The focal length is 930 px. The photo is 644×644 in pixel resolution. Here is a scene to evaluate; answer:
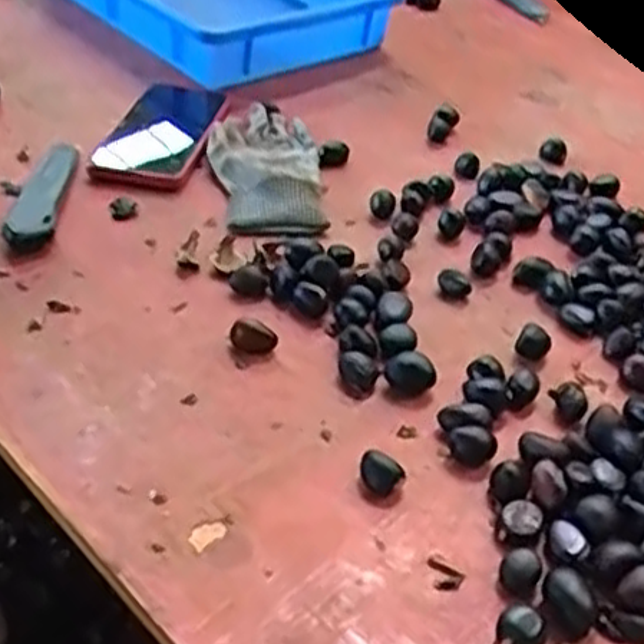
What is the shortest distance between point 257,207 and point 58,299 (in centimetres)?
16.8

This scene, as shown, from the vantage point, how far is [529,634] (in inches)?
16.56

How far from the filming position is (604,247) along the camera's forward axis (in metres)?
0.684

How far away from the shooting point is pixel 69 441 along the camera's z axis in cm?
51.4

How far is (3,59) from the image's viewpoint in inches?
34.21

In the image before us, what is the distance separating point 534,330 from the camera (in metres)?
0.597

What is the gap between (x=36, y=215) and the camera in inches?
25.89

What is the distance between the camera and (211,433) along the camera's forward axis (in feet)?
1.730

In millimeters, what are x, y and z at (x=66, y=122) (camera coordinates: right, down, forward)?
(-215, -168, 778)

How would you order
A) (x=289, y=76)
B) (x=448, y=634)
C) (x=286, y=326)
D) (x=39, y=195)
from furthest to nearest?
1. (x=289, y=76)
2. (x=39, y=195)
3. (x=286, y=326)
4. (x=448, y=634)

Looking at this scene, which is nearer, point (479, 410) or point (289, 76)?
point (479, 410)

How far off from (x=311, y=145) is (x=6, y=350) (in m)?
0.326

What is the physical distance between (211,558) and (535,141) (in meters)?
0.534

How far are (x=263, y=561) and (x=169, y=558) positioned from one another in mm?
45

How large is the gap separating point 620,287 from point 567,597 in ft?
0.884

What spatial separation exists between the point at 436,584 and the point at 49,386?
24.8 centimetres

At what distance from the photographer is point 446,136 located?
828 mm

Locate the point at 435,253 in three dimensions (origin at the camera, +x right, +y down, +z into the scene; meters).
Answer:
(0.083, -0.050, 0.686)

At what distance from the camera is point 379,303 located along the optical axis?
23.89 inches

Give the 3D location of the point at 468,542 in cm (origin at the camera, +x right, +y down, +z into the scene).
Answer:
(7.5, 11.3, 47.9)

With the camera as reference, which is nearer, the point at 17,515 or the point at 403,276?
the point at 403,276

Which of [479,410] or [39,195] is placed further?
[39,195]

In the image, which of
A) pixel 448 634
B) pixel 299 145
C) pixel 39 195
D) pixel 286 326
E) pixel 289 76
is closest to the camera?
pixel 448 634
